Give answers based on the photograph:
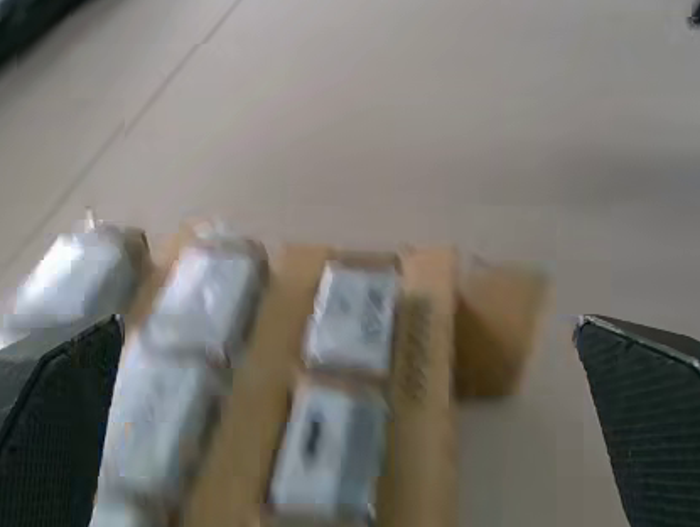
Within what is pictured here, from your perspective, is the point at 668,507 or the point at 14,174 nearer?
the point at 668,507

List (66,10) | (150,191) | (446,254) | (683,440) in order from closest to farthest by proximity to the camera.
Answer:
1. (683,440)
2. (446,254)
3. (150,191)
4. (66,10)

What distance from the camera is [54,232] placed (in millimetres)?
298

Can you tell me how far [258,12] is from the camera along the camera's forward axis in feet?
1.711

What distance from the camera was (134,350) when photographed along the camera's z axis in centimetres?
17.8

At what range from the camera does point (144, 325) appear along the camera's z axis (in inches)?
7.31

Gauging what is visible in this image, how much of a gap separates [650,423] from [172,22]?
1.633 ft

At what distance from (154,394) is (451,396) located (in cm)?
7.8

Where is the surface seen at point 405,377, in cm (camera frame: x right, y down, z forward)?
(1.5, 3.2, 18.7)

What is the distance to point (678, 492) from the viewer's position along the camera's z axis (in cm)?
7.9

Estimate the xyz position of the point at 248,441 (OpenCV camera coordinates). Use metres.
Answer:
(-0.026, 0.046, 0.169)

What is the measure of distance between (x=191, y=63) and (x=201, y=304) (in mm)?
303

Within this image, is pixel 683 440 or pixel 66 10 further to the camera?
pixel 66 10

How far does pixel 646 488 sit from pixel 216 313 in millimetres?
128

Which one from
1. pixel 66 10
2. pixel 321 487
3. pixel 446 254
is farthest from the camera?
pixel 66 10

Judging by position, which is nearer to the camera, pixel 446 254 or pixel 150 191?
pixel 446 254

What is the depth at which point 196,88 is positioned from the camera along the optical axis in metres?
0.418

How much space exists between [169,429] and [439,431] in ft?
0.222

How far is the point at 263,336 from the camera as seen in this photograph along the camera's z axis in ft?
0.648

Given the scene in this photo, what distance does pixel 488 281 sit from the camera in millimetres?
210

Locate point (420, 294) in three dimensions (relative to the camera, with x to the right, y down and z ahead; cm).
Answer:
(2.2, 1.0, 21.2)

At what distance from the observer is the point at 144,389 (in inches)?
6.52

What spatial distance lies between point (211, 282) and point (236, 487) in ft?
0.212
